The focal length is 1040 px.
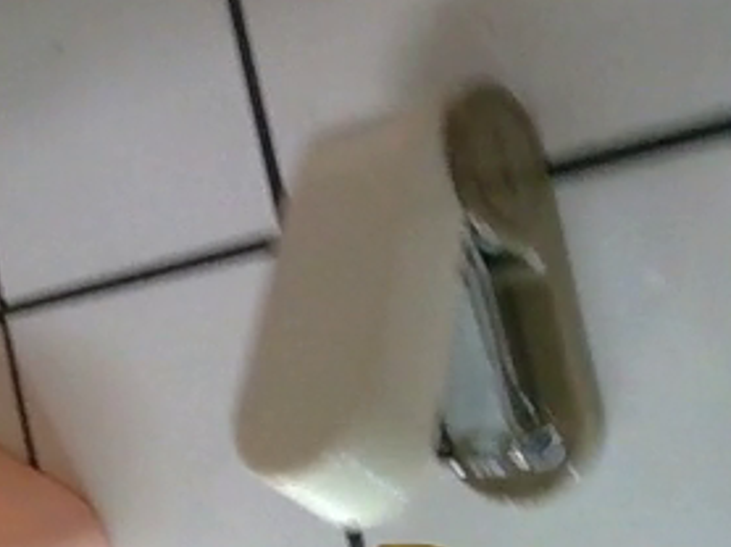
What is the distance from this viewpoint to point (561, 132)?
17.0 cm

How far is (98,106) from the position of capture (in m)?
0.230

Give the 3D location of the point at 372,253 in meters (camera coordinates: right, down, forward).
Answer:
(0.000, -0.003, 0.150)

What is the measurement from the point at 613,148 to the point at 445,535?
75mm

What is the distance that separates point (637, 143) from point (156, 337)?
0.373 feet

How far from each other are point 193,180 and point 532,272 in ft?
0.269

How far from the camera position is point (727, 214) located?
0.158m

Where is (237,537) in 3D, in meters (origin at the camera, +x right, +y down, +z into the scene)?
(-0.028, 0.056, 0.223)

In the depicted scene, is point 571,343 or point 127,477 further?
point 127,477

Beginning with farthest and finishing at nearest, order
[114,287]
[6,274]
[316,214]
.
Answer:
[6,274], [114,287], [316,214]

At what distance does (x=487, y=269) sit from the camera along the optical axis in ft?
0.528

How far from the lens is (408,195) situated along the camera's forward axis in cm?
15.2

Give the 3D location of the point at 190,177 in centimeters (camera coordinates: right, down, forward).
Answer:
(-3.7, -2.0, 21.6)

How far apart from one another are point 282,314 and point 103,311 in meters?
0.102

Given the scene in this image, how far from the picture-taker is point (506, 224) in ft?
0.520

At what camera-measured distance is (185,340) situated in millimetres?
224

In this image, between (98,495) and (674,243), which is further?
(98,495)

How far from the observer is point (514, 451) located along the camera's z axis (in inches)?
6.55

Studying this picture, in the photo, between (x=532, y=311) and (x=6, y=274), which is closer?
(x=532, y=311)

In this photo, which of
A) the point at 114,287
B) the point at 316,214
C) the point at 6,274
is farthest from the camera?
the point at 6,274

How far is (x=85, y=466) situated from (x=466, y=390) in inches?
4.77

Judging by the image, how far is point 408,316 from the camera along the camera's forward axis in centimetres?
14.5
